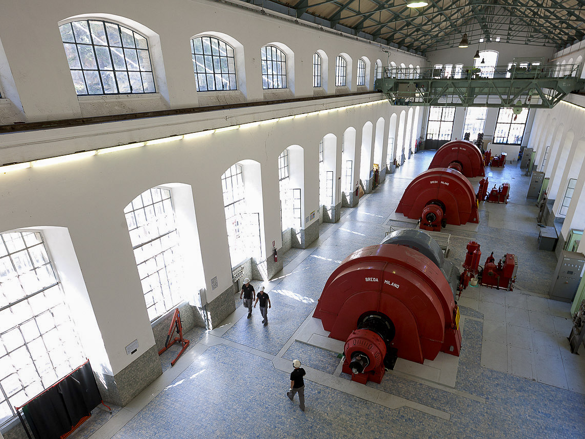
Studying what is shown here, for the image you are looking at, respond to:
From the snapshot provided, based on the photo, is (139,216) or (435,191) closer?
(139,216)

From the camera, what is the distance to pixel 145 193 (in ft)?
25.2

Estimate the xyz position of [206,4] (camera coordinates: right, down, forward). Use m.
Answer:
(-1.82, -4.56, 7.42)

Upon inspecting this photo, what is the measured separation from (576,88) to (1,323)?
20.1 metres

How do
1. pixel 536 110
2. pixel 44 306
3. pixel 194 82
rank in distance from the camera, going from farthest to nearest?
pixel 536 110, pixel 194 82, pixel 44 306

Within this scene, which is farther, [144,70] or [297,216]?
[297,216]

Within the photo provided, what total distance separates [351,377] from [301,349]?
142 centimetres

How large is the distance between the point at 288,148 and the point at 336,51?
4.74 metres

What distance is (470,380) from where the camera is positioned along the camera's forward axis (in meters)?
7.20

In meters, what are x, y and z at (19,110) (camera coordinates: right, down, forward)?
(-3.76, -1.51, 4.92)

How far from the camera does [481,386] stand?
7078mm

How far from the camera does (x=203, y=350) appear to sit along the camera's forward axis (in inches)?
337

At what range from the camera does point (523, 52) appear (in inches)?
1085

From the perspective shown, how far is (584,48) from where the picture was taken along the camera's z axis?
15.4m

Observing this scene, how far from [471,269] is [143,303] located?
9471 mm

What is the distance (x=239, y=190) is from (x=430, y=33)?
833 inches

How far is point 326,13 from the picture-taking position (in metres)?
12.5

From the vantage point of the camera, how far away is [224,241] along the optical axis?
9.34m

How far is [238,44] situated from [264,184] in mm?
3837

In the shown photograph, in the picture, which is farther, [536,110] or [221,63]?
[536,110]

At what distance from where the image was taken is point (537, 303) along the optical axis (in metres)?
9.72

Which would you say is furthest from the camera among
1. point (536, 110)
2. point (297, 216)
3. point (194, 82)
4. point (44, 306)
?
point (536, 110)

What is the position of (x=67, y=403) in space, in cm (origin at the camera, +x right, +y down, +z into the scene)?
(-413, 339, 653)
